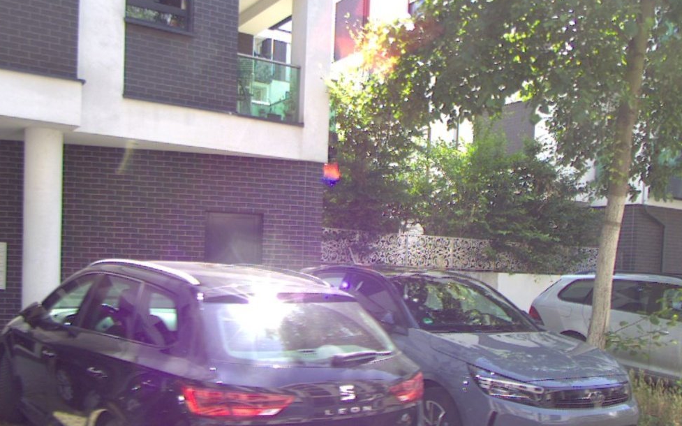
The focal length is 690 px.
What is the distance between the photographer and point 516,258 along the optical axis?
15.6m

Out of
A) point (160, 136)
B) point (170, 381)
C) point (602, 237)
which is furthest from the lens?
point (160, 136)

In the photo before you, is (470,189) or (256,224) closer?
(256,224)

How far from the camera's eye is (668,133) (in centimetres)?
952

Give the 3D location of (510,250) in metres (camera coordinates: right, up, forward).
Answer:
(3.62, -0.79, 15.05)

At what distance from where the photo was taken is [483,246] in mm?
14186

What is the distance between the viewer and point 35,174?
937cm

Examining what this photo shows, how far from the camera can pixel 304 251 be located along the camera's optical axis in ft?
38.6

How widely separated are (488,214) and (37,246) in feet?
29.1

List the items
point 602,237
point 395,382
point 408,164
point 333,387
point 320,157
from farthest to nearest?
point 408,164
point 320,157
point 602,237
point 395,382
point 333,387

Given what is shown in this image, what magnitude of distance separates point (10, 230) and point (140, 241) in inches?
78.2

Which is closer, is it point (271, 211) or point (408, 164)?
point (271, 211)

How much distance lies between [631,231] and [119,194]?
12.3 meters

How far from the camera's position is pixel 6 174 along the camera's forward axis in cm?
1047

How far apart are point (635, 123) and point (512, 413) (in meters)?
5.24

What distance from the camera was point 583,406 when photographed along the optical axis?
480cm

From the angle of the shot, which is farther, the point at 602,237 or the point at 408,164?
the point at 408,164

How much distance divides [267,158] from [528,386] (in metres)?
7.57

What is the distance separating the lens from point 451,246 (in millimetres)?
14863

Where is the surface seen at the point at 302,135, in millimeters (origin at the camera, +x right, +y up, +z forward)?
(-673, 1251, 11788)

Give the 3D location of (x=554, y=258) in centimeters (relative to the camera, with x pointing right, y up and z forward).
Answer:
(454, -96, 1503)

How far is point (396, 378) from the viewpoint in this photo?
3.73m

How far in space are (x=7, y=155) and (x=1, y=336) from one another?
2.69m
